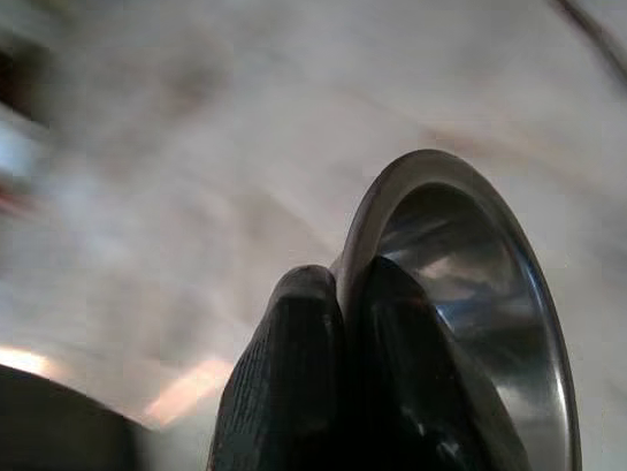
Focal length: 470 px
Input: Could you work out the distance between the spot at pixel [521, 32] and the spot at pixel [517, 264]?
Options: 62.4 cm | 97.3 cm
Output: 97.3 cm
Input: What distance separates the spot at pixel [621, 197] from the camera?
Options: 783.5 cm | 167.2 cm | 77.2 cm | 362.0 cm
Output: 77.2 cm
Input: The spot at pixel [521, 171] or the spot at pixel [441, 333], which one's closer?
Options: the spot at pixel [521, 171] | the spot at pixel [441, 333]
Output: the spot at pixel [441, 333]
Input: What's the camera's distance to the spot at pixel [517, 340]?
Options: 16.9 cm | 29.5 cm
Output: 16.9 cm
